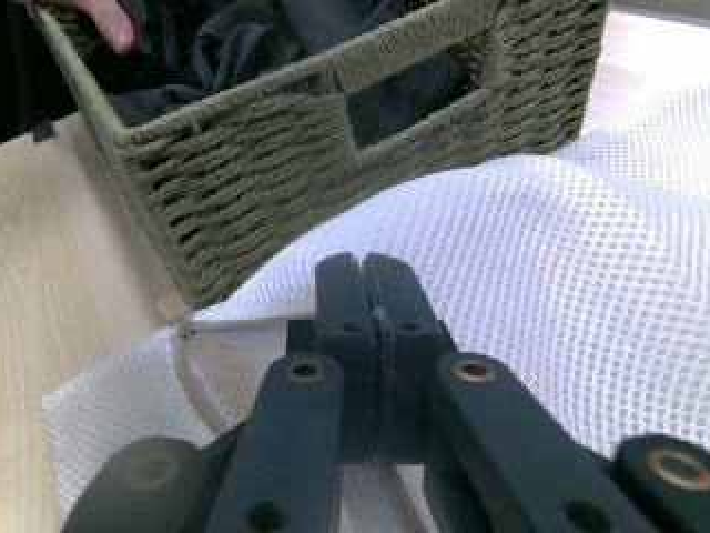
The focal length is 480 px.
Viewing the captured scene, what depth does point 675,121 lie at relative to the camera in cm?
27.9

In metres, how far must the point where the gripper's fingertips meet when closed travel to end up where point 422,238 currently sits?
0.055

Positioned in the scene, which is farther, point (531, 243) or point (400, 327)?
point (531, 243)

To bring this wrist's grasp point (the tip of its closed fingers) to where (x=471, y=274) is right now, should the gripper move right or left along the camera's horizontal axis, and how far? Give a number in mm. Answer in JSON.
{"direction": "right", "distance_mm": 38}

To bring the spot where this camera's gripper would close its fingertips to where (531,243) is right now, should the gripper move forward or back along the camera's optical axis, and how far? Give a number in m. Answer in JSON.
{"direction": "forward", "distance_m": 0.057}

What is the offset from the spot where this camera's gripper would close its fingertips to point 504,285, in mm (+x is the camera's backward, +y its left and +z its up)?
(-50, -49, 0)

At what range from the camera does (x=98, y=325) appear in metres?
0.265

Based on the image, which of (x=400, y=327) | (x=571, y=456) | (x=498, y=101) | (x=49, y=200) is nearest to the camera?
(x=571, y=456)

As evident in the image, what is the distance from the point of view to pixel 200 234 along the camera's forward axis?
0.196m

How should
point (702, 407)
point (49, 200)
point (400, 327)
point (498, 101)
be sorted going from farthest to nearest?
point (49, 200)
point (498, 101)
point (702, 407)
point (400, 327)

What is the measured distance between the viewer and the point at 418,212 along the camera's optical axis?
0.543 feet

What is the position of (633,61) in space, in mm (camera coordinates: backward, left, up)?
(-364, -201, 149)

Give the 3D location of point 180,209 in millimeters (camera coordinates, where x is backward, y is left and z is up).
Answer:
(-184, 68, 22)

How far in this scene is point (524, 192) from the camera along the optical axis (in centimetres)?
17.3

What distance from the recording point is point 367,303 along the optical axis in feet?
0.299

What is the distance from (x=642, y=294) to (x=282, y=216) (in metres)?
0.140

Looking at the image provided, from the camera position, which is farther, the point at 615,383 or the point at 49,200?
the point at 49,200

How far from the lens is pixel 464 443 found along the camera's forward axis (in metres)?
0.063

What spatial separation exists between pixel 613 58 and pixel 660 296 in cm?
27.9

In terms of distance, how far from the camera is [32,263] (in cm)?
31.5

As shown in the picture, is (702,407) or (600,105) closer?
(702,407)

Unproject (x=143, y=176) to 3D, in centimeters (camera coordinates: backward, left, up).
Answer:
(-16.8, 7.6, 3.2)

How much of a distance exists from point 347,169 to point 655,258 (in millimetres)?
123

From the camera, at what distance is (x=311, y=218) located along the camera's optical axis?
22.7 centimetres

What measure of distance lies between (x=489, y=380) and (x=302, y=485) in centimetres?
3.3

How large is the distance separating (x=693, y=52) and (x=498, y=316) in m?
0.327

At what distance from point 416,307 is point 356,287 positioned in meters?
0.013
